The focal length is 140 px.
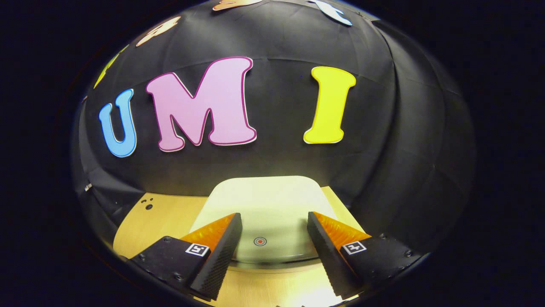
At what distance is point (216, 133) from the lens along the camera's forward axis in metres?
0.379

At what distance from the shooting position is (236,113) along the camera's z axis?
35.5 centimetres

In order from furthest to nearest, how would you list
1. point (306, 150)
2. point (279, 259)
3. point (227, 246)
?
1. point (306, 150)
2. point (279, 259)
3. point (227, 246)

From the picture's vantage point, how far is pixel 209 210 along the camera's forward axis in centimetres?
17.6

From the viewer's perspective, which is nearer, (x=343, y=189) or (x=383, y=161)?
(x=383, y=161)

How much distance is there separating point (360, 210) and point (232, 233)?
31.90 inches

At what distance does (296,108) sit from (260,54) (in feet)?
0.693

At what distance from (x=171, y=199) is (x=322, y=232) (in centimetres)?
77.6

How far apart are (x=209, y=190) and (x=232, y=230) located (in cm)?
49.5

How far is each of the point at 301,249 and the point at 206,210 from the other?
147 mm

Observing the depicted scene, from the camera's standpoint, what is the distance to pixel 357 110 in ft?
1.286

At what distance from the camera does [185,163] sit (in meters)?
0.426

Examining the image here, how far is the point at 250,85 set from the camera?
1.036ft

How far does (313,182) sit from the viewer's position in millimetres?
261

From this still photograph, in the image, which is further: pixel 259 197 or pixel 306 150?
pixel 306 150

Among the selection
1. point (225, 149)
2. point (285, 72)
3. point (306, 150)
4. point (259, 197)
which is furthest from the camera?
point (306, 150)

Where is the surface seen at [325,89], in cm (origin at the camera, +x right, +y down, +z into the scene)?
(15.8, -23.0, 34.2)

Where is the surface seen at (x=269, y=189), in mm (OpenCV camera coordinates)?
(-6, 64, 240)

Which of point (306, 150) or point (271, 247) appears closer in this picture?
point (271, 247)

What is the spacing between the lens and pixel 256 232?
0.474ft

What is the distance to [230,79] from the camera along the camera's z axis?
0.295 metres

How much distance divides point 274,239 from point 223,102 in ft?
1.202

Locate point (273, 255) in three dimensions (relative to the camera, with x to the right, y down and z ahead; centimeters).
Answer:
(0.1, 12.1, 11.3)
